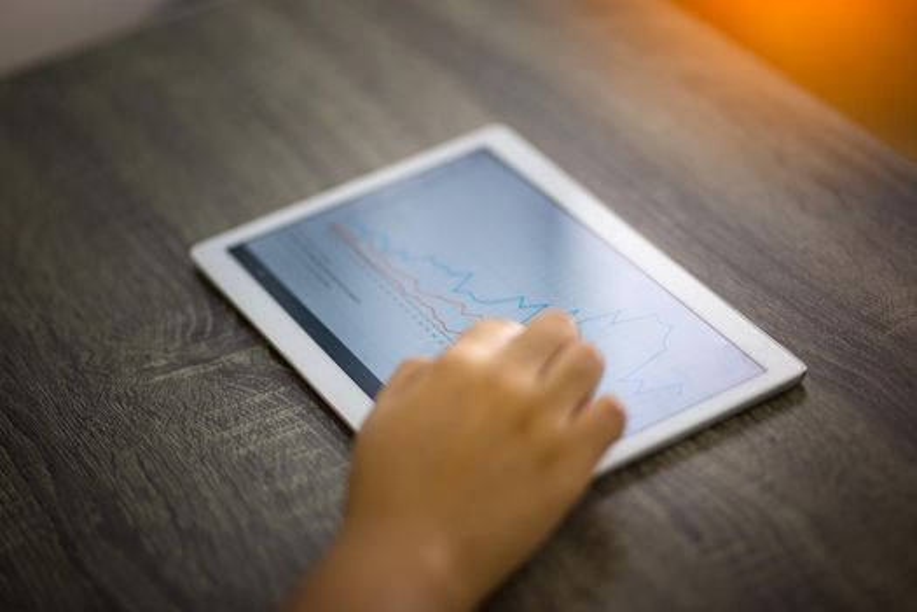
What's the minimum gripper opening that fits around the tablet near (486, 268)?
A) 14.7 cm B) 10.4 cm
A) 14.7 cm
How much length does the tablet near (486, 268) have?
A) 13.7 cm B) 27.0 cm C) 9.8 cm D) 19.3 cm
B) 27.0 cm
